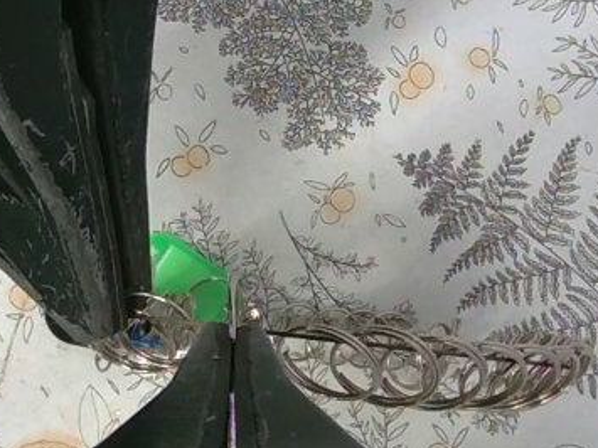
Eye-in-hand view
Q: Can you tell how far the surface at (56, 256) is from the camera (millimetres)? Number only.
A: 144
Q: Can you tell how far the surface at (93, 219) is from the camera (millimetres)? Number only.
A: 137
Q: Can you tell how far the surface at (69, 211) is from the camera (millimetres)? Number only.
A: 131
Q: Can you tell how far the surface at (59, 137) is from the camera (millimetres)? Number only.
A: 121
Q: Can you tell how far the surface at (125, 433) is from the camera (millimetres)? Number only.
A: 87
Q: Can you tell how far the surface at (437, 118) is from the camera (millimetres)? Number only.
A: 299
